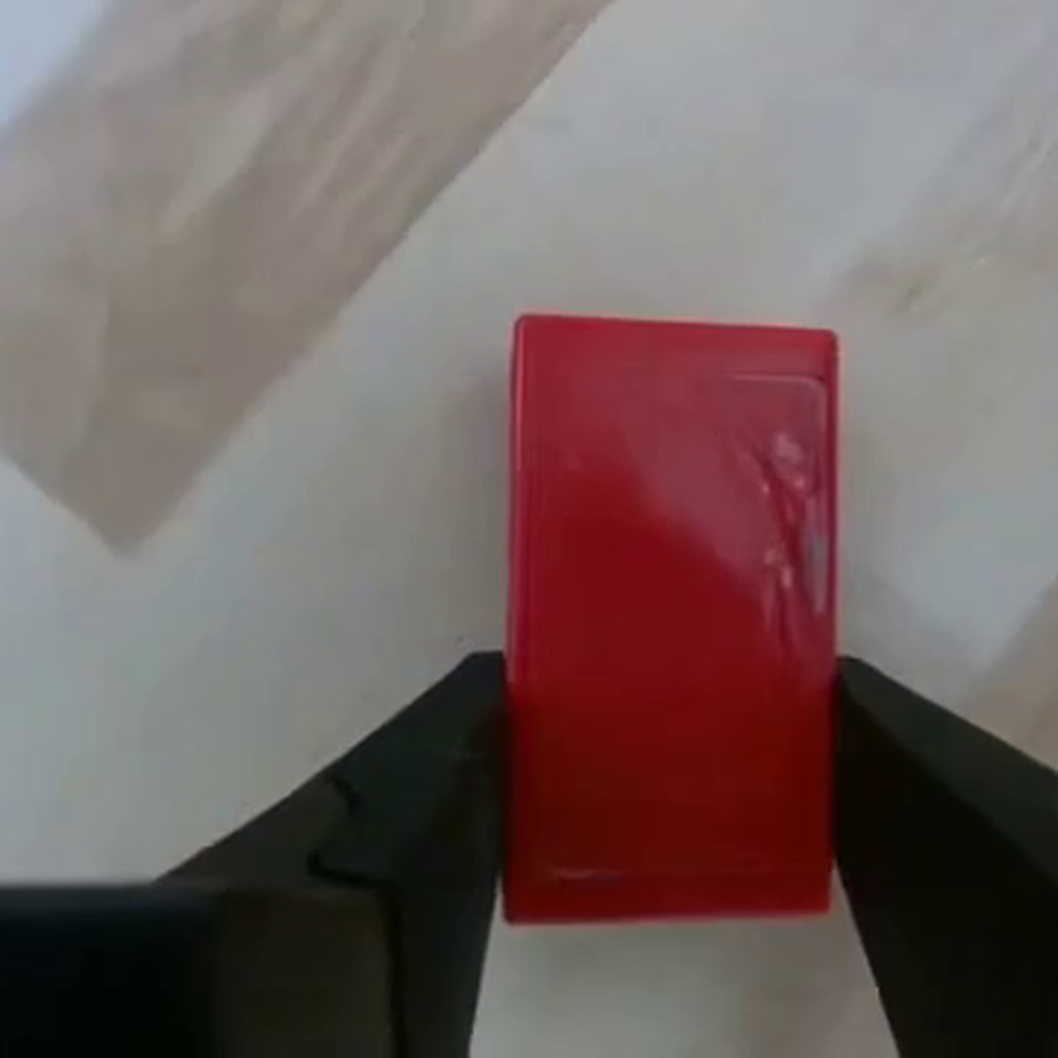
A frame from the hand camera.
The true width of the red block at column 668, row 592 is 33 millimetres.
The estimated length of the red block at column 668, row 592 is 58 millimetres.
The camera sees the red block at column 668, row 592 at a depth of 94 millimetres.
